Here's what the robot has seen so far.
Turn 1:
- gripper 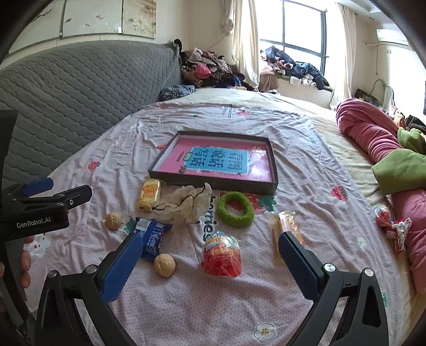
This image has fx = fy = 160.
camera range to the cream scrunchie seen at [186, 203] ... 261 mm.
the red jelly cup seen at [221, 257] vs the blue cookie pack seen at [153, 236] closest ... The red jelly cup.
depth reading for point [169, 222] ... 292 mm.
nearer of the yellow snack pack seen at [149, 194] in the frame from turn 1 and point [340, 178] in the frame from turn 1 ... The yellow snack pack seen at [149, 194] in the frame from turn 1.
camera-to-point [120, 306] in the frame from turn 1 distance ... 159 mm.
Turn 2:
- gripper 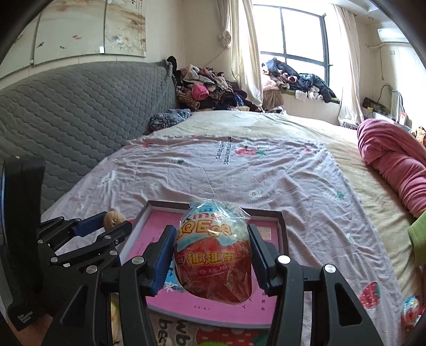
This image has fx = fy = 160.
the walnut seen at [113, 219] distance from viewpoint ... 170 mm.
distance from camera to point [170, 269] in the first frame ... 207 mm.
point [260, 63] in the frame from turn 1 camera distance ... 1967 mm.
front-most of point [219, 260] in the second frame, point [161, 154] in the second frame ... Point [219, 260] in the second frame.
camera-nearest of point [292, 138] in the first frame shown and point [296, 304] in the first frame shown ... Point [296, 304] in the first frame shown.
